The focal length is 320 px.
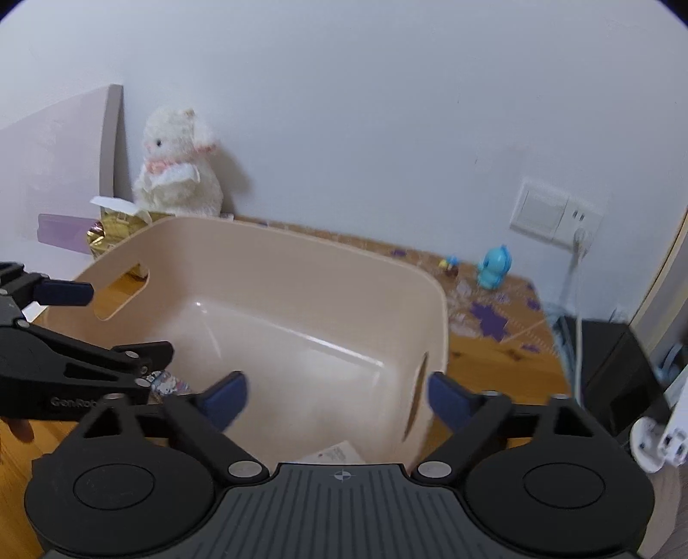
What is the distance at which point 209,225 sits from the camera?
0.308 meters

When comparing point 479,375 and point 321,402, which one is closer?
point 321,402

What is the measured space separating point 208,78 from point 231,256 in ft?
1.225

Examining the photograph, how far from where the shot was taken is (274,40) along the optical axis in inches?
14.63

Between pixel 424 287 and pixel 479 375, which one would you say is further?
pixel 479 375

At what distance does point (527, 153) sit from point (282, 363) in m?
0.465

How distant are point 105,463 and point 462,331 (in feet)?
1.318

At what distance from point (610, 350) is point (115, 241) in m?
0.859

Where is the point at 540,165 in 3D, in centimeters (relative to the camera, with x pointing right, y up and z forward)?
(31.3, 21.7, 40.9)

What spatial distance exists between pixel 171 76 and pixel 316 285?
510 mm

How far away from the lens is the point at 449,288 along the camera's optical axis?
1.528 ft

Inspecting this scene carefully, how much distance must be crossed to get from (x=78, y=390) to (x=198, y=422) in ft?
0.233

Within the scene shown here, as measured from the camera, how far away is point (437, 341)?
21.3 centimetres

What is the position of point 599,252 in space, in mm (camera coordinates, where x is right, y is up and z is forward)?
(481, 93, 458)

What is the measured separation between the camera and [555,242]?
475 mm

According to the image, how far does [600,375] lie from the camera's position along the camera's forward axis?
15.56 inches

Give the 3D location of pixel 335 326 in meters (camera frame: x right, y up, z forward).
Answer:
(-0.008, -0.025, 0.330)

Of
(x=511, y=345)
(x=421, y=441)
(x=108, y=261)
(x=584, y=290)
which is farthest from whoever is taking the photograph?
(x=584, y=290)

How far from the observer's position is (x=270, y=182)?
0.531 meters

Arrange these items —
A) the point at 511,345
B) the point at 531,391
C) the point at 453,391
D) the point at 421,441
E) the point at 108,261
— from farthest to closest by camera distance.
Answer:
the point at 511,345 > the point at 531,391 > the point at 108,261 > the point at 421,441 > the point at 453,391

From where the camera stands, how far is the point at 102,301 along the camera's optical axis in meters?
0.356

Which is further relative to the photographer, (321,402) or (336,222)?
(336,222)

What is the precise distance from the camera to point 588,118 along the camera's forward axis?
33.3 centimetres
